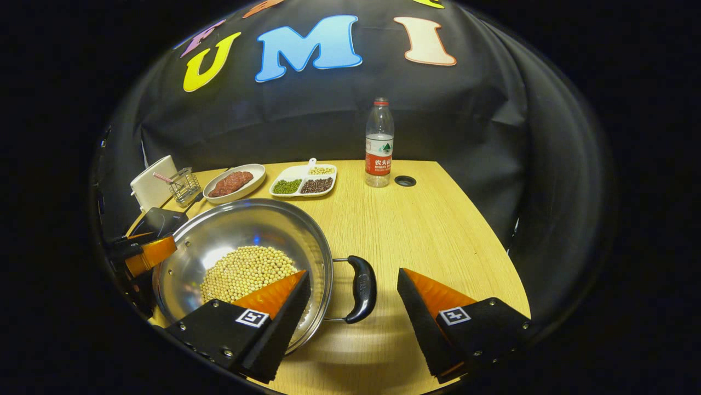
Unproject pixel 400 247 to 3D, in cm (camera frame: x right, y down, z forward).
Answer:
(7.4, 8.0, 25.5)

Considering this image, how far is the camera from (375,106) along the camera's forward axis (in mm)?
320

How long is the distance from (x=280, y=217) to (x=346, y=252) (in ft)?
0.380

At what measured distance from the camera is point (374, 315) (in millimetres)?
165

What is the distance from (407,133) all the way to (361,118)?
0.497 feet

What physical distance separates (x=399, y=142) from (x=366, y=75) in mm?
263

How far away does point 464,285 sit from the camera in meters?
0.178

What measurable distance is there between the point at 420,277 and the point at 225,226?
30.1 cm

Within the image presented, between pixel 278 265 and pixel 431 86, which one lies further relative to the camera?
pixel 431 86

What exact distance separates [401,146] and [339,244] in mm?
409

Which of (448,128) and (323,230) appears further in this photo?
(448,128)

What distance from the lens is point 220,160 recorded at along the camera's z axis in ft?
1.916

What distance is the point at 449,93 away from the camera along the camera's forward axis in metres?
0.373

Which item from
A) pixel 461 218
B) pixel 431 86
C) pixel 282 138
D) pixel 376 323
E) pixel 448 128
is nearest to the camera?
pixel 376 323

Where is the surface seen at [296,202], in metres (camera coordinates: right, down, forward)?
(-0.123, 0.001, 0.380)

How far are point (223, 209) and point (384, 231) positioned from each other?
0.924 feet

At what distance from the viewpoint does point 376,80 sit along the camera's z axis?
39.6 centimetres

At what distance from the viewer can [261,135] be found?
1.721 feet

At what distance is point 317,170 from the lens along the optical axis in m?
0.476

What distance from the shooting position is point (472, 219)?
0.287 m

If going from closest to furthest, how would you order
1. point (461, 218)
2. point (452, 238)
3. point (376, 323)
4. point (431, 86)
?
point (376, 323), point (452, 238), point (461, 218), point (431, 86)

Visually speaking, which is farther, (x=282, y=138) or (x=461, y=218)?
(x=282, y=138)

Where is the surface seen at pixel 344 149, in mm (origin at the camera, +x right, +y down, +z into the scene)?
(-22, -191, 544)
